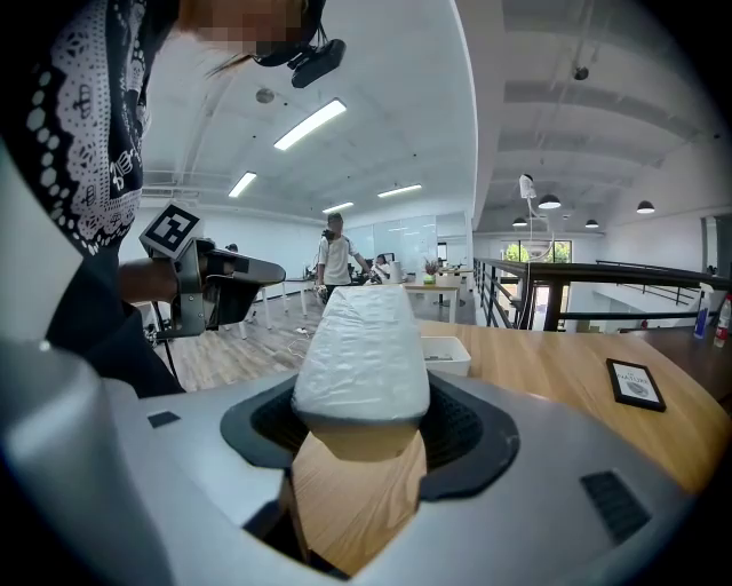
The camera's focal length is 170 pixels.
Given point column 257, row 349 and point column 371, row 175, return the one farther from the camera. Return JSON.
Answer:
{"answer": "point column 371, row 175"}
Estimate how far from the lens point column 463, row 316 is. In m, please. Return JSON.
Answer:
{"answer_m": 2.82}
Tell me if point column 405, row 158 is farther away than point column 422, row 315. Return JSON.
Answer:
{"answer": true}
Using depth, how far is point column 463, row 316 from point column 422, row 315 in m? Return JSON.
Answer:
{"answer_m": 0.74}
